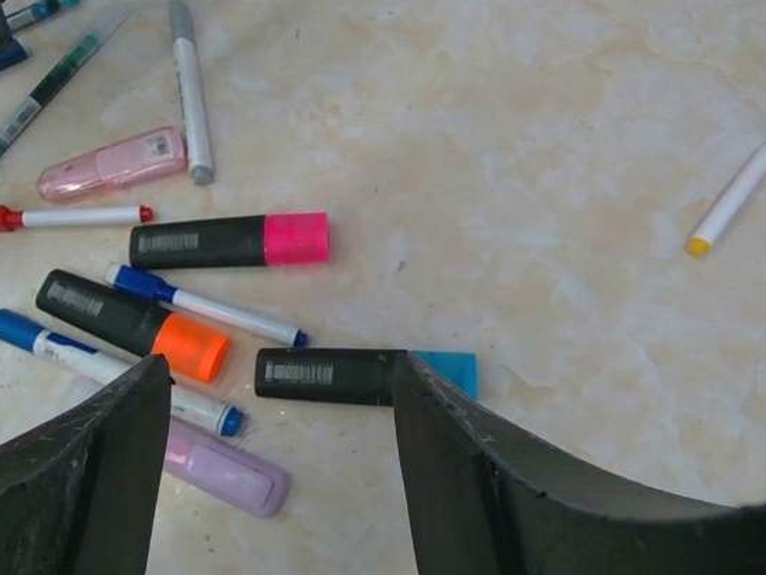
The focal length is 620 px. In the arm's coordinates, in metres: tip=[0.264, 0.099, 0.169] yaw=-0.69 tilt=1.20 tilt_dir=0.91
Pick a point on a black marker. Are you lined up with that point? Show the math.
Black marker: pixel (328, 376)
Going straight down, the gripper lands at: (312, 434)
Offset right in the image ≈ 0.008 m
Offset up in the image ≈ 0.025 m
Image right, in the arm's axes = (cos(yaw), sin(yaw)) = (cos(-0.69), sin(-0.69)) = (0.771, -0.637)
Image up, in the arm's axes = (-sin(yaw), cos(yaw)) = (0.637, 0.771)
Move = offset right × image right + offset up × image up = 0.008 × (0.771, -0.637) + 0.025 × (0.637, 0.771) = (0.022, 0.014) m
Goal = tip + move = (0.264, 0.099) + (0.022, 0.014) = (0.286, 0.113) m
Length of the move = √(0.022² + 0.014²) = 0.026 m
Lined up (within 0.02 m)? 0.026 ≥ 0.02, so no
